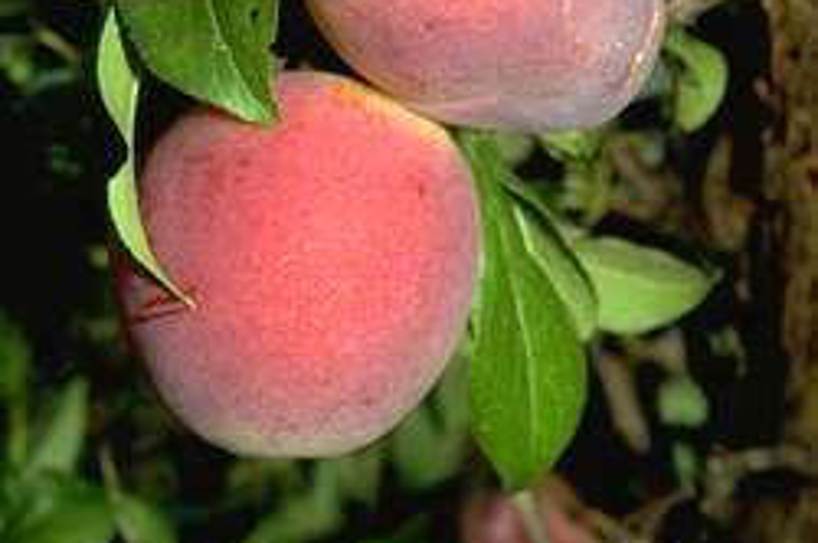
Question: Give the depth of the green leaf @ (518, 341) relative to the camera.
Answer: About 508 millimeters

